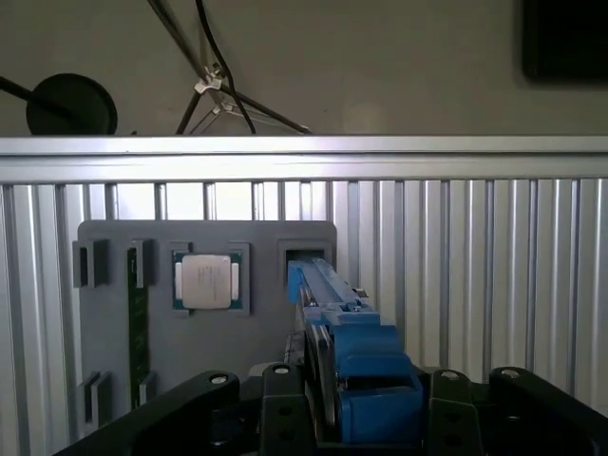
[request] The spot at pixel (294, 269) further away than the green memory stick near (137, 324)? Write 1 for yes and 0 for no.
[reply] 0
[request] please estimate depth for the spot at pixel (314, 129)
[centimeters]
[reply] Roughly 115.3 centimeters from the viewpoint.
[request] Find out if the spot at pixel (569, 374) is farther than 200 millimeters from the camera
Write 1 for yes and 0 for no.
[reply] 1
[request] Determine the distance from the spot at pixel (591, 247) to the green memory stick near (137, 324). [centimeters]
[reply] Around 39.8 centimeters.
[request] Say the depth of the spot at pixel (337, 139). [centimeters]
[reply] 31.9 centimeters, roughly.
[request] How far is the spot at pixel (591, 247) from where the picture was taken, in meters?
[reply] Around 0.339 meters.
